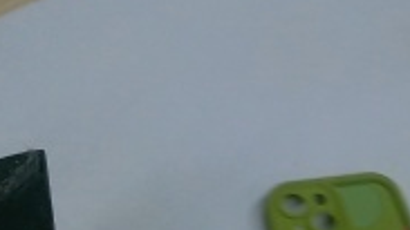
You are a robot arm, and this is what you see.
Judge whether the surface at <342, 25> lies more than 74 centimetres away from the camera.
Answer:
no
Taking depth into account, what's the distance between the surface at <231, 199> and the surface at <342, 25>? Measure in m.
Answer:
My estimate is 0.183 metres.
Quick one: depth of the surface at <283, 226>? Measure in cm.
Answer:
24.0 centimetres or so.
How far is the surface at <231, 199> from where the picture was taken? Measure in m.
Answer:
0.266 metres or so.
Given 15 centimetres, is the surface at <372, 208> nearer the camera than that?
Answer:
no
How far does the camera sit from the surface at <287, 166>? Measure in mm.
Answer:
Around 281 millimetres.
